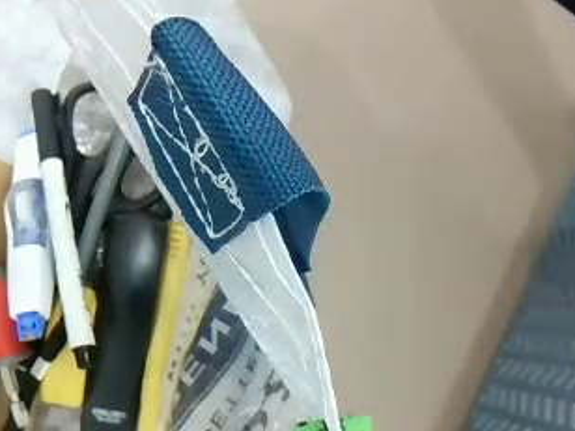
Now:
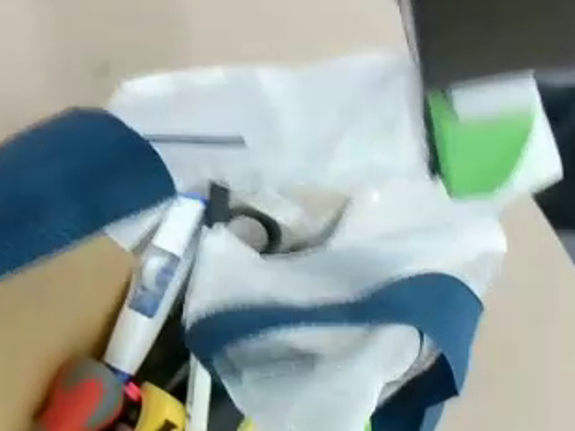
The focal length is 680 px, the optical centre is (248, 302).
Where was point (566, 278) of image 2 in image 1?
[540, 28]
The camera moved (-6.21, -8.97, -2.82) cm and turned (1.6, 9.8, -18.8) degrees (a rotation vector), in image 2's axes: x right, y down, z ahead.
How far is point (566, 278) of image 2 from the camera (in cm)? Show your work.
Match in image 1: (540, 28)
Lens distortion: too large to triangulate
Depth ≈ 45.3 cm
